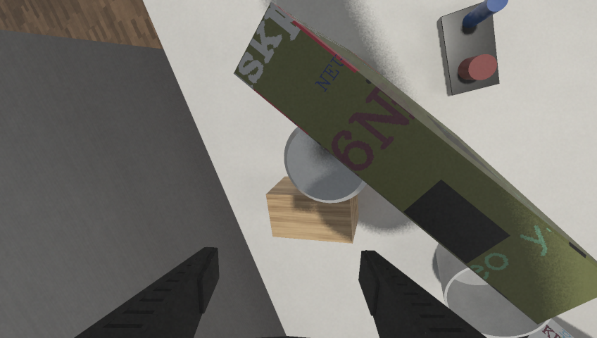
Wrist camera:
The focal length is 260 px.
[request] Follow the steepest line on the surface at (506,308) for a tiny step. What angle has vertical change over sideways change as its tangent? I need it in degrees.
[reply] 88°
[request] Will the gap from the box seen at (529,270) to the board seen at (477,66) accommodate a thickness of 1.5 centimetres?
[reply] Yes
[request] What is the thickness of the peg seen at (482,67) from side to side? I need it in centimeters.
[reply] 1.8 centimetres
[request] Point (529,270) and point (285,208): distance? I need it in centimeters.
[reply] 22.5 centimetres
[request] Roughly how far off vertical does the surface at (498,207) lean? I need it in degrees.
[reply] 90°
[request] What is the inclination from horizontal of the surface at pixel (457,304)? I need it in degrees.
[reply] 88°
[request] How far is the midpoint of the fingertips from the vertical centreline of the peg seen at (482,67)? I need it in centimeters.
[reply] 13.5 centimetres
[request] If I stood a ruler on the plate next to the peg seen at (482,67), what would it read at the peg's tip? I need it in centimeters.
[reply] 3.6 centimetres
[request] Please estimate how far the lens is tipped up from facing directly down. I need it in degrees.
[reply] 27°
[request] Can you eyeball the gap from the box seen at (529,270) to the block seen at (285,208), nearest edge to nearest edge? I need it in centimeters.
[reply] 7.6 centimetres
